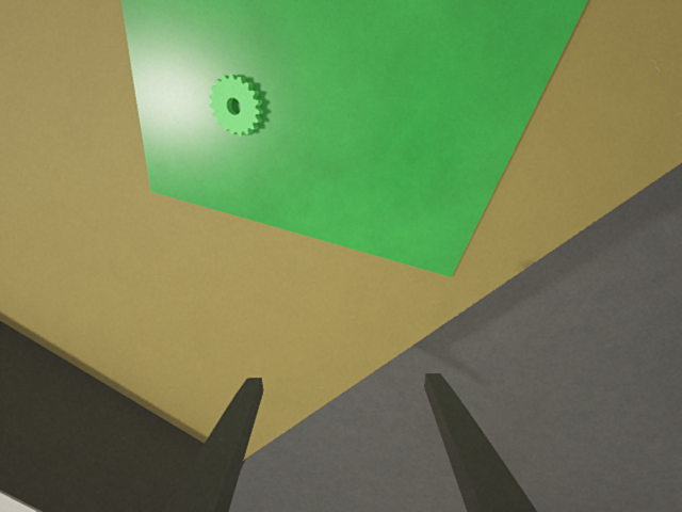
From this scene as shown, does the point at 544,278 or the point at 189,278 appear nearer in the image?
the point at 189,278

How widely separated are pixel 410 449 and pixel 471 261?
1.733m

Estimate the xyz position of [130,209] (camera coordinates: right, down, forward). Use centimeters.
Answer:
(-26.2, -5.8, 35.7)

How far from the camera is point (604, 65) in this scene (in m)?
0.202

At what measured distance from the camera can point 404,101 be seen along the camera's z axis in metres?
0.237

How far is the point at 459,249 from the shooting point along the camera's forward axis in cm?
28.7

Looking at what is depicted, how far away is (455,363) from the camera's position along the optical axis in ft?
4.076

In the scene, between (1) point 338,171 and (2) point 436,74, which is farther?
(1) point 338,171

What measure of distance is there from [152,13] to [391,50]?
20.7 centimetres

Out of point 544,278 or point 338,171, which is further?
point 544,278

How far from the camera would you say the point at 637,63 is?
198 mm

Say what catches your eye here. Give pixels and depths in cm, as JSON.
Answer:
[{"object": "gear", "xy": [246, 101], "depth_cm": 25.5}]

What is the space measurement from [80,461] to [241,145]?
632 mm

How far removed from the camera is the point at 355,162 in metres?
0.269

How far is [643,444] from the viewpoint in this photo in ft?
4.051

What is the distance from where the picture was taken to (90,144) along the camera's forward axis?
324 millimetres

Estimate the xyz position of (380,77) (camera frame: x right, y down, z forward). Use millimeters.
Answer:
(32, -144, 232)

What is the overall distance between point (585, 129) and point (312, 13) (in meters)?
0.229
